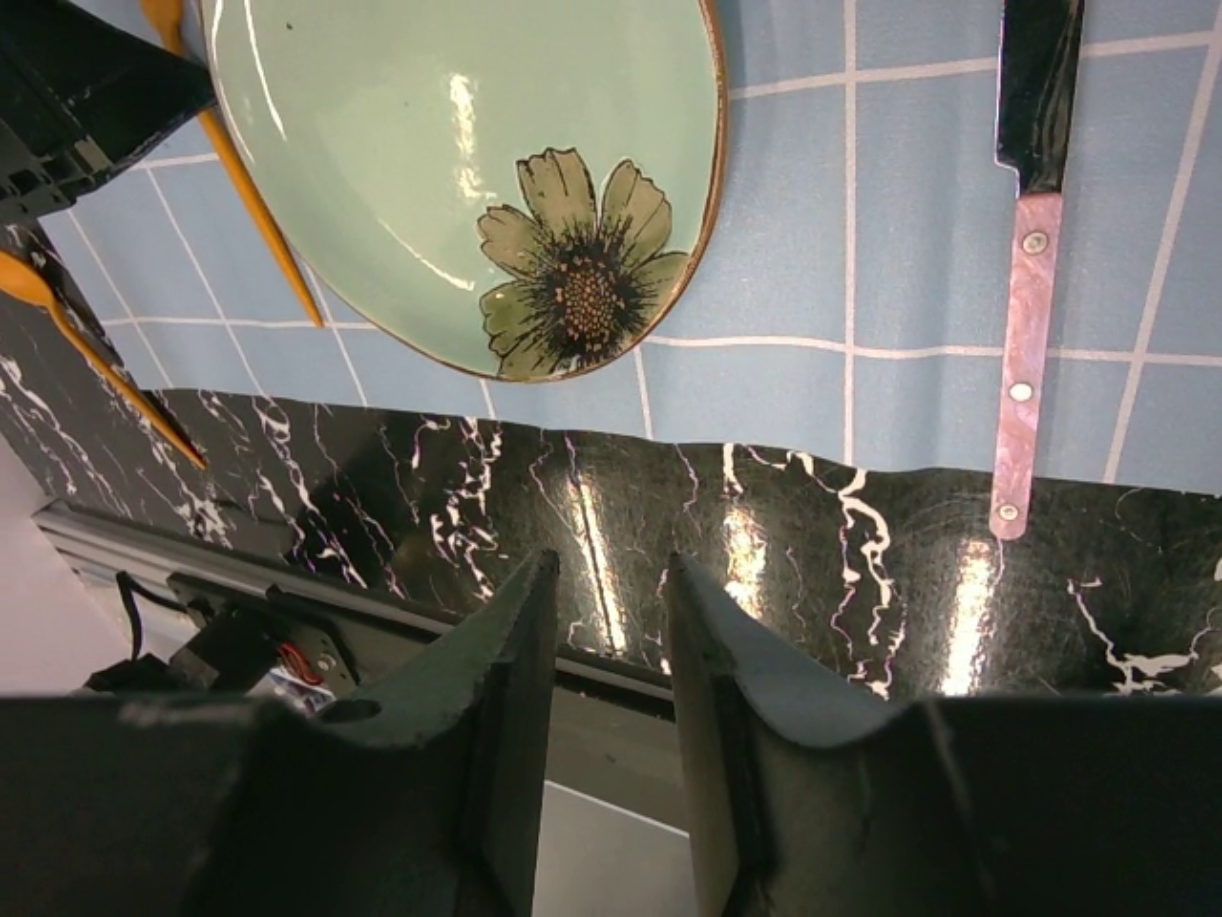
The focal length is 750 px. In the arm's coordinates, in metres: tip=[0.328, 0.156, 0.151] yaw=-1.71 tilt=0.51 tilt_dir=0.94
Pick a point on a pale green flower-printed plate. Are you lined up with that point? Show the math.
Pale green flower-printed plate: at (493, 170)
Going straight down, the gripper lands at: (799, 299)
Gap right in the picture ≈ -0.112 m
Gap up in the picture ≈ 0.032 m
Picture right, in the arm's axes = (cos(yaw), sin(yaw)) = (cos(-1.71), sin(-1.71)) = (-0.139, -0.990)
Picture up, in the arm's axes = (-sin(yaw), cos(yaw)) = (0.990, -0.139)
Move = gap right · picture right + gap up · picture up = -0.112 · (-0.139, -0.990) + 0.032 · (0.990, -0.139) = (0.047, 0.106) m
Target = tip + move = (0.328, 0.156) + (0.047, 0.106) = (0.375, 0.262) m
Distance to move = √(0.047² + 0.106²) = 0.116 m
Lined up (within 0.02 m)? 0.116 ≥ 0.02, so no
